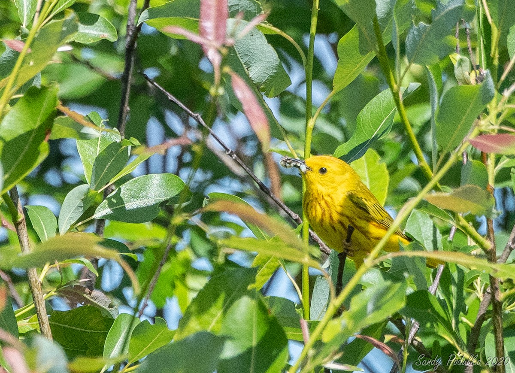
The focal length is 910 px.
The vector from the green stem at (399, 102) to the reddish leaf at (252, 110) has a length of 15.6 centimetres.
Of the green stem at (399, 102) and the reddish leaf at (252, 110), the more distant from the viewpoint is the green stem.
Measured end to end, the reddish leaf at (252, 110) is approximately 4.3 centimetres.
